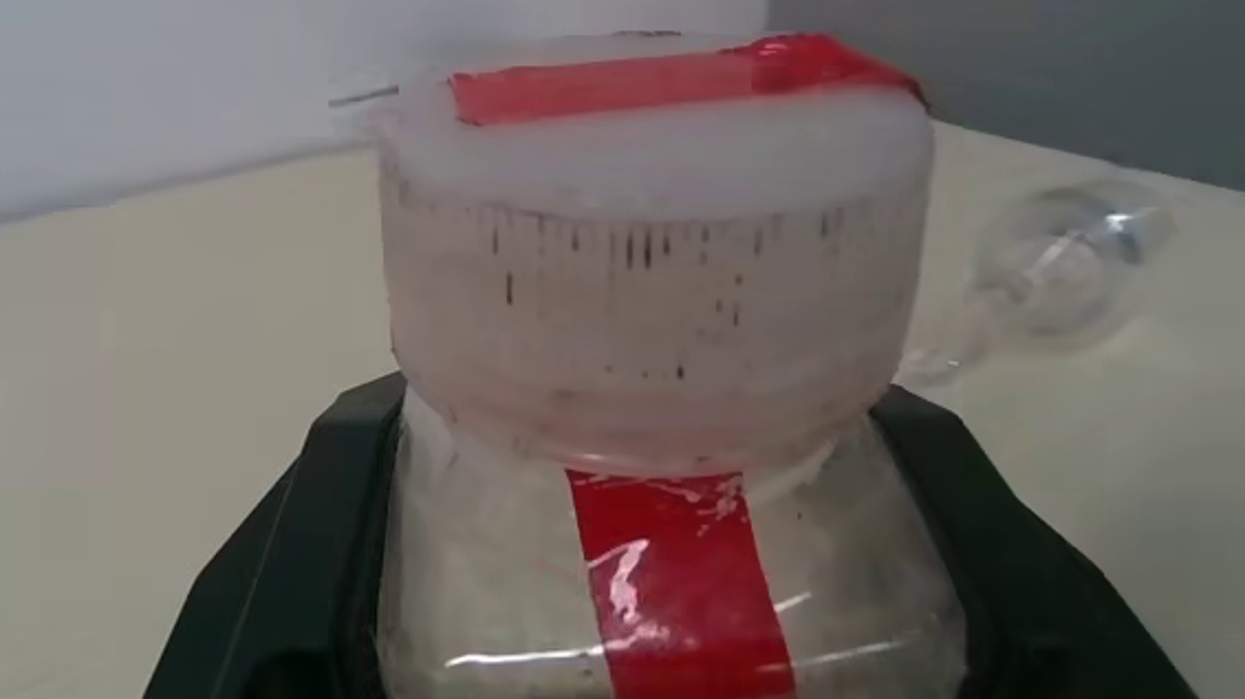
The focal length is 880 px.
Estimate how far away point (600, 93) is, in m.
0.062
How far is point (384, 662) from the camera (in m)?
0.062
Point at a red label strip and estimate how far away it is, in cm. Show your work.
Position in the image: (688, 622)
Opposite edges: (610, 668), (783, 638)
Apparent size = sqrt((783 - 610)^2 + (668 - 638)^2) = 176 px
Physical size: about 1.2 cm
Depth = focal length * physical size / apparent size = 880 * 1.2 / 176 = 6.0 cm
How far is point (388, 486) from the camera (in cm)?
7.1
